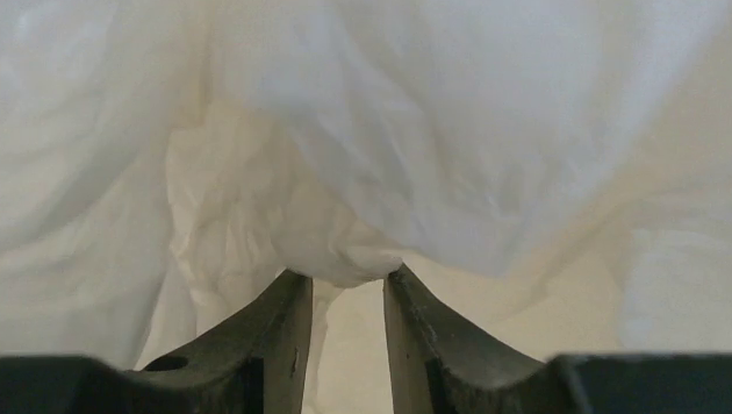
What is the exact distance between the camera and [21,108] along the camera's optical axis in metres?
0.19

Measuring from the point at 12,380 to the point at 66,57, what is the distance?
19.1cm

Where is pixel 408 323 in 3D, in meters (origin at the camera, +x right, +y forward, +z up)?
(0.008, 0.096, -0.022)

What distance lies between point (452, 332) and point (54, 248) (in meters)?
0.18

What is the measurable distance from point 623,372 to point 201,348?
66 mm

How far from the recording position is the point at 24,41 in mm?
188

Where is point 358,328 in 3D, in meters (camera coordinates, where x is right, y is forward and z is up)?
(-0.003, 0.183, -0.044)

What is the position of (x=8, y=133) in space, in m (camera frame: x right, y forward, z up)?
(-0.141, 0.191, 0.029)

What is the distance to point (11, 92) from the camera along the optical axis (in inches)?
7.49

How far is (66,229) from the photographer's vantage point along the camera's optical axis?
195mm

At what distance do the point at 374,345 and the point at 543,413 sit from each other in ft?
0.50

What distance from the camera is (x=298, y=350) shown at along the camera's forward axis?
112 mm

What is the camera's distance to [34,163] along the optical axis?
192mm

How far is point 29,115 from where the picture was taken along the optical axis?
190 mm

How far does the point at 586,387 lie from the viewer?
32 mm

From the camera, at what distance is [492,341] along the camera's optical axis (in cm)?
8.5

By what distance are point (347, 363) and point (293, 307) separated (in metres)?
0.09

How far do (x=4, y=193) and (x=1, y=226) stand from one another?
0.042ft
